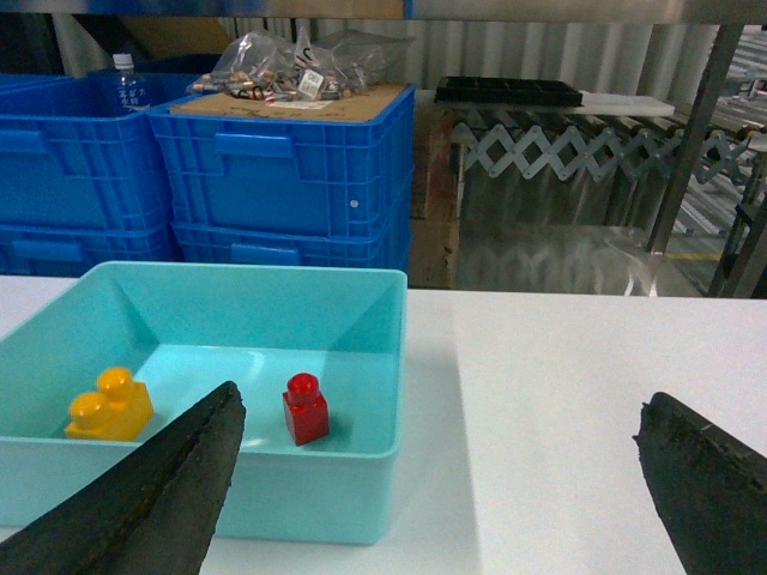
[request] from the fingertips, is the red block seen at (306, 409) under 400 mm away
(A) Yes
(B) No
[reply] A
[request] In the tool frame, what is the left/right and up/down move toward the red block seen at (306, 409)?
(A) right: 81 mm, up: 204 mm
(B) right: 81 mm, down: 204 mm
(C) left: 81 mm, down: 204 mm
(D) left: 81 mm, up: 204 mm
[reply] C
